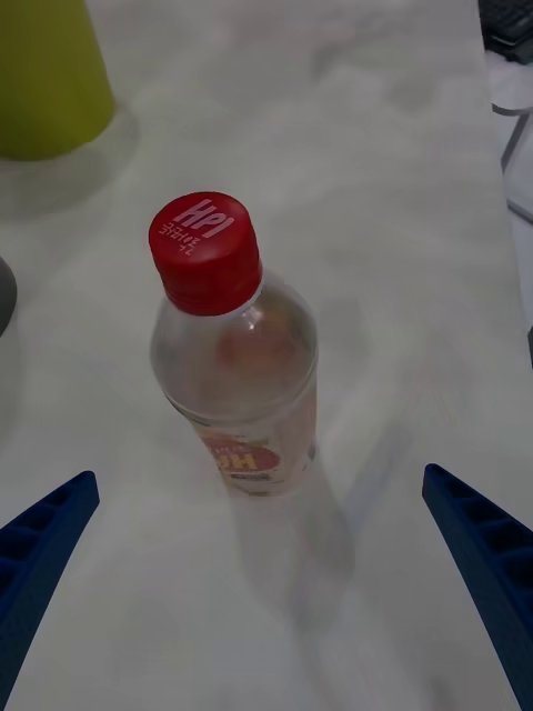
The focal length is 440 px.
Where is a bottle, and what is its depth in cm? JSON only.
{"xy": [243, 359], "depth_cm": 15.1}
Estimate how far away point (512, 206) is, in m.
1.48
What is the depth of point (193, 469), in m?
0.30
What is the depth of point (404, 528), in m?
0.27
